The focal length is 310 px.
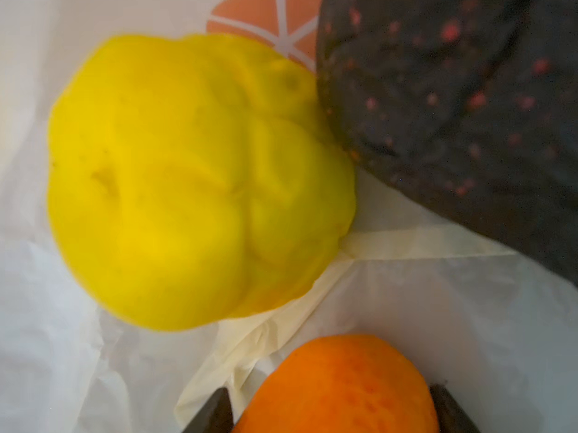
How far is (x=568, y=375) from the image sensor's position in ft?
0.229

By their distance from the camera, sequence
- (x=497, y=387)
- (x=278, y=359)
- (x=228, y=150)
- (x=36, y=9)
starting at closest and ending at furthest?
(x=228, y=150), (x=497, y=387), (x=278, y=359), (x=36, y=9)

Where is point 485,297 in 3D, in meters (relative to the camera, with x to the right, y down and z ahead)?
(0.055, 0.021, 0.079)

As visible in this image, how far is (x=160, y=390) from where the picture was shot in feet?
0.588

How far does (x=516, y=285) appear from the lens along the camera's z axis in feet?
0.244

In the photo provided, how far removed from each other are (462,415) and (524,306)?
31mm

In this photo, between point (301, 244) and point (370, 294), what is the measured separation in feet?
0.137

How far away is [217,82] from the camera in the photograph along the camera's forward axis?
62 millimetres

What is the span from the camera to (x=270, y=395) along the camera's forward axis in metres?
0.079

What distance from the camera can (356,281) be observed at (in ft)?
0.332

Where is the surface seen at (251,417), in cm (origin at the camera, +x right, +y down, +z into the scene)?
(-0.9, 4.7, 7.8)

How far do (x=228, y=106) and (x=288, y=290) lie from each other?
0.044 meters

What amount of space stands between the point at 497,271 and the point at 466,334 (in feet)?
0.066

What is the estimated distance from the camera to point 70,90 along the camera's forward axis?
0.069 metres

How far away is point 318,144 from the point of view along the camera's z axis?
0.068 m

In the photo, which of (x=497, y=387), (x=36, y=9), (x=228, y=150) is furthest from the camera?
(x=36, y=9)

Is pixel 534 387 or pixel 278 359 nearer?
pixel 534 387

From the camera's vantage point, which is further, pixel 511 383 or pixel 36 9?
pixel 36 9

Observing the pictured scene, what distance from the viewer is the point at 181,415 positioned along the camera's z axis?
0.558ft

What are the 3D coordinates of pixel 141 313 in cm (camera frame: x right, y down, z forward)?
(-2.8, 1.8, 6.6)

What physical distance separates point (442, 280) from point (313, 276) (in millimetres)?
38

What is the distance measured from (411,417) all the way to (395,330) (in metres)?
0.028

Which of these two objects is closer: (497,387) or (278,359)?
(497,387)
